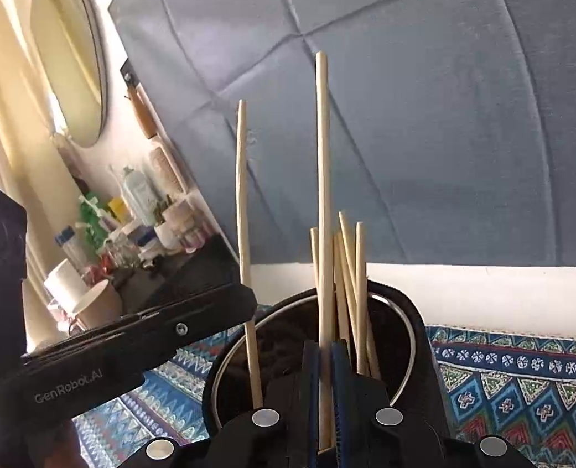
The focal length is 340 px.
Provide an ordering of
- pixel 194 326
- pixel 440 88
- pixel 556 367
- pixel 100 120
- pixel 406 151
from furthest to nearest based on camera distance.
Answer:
pixel 100 120 → pixel 406 151 → pixel 440 88 → pixel 556 367 → pixel 194 326

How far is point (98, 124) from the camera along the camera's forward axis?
0.76 meters

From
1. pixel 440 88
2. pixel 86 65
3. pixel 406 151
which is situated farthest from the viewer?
pixel 86 65

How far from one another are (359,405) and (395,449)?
1.9 cm

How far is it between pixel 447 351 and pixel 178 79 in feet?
1.76

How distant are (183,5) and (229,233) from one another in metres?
0.44

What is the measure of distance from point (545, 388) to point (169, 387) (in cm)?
45.9

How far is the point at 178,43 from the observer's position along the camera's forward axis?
1.485 ft

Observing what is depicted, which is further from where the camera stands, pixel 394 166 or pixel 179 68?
pixel 179 68

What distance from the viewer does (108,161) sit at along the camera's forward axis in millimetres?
858

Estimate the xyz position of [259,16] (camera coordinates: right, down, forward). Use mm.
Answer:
(-38, -257, 344)

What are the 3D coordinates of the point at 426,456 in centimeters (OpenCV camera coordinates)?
(2.9, 4.7, 5.7)

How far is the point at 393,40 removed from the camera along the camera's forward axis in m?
0.27

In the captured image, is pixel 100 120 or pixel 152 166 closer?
pixel 152 166

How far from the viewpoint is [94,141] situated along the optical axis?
841mm

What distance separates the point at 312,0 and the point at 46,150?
1.10 m

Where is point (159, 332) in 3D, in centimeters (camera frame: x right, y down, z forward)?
(-5.0, 3.6, 11.9)

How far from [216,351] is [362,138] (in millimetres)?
343

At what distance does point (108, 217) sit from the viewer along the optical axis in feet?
3.14

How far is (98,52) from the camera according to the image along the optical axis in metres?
0.59

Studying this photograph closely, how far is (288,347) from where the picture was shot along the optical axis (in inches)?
7.25

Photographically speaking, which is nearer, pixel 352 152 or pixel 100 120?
pixel 352 152

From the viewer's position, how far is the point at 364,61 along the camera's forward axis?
304 mm
